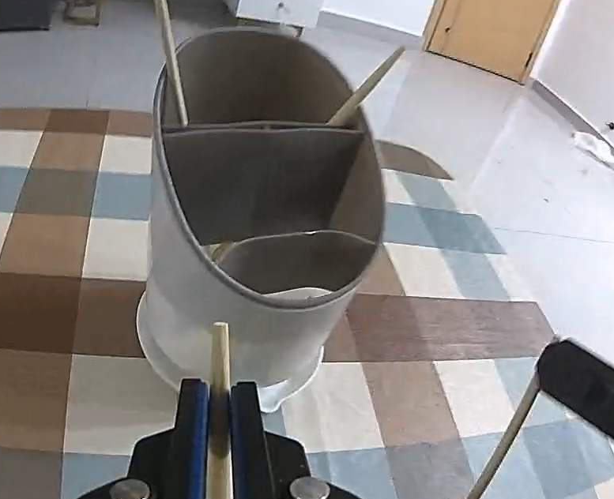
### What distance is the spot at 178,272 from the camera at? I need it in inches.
7.9in

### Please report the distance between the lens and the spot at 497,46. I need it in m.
2.681m

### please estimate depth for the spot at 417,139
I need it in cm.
153.5cm

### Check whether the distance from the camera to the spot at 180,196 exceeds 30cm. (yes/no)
no

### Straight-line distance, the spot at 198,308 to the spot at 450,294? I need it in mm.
268mm

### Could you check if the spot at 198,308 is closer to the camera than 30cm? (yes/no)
yes

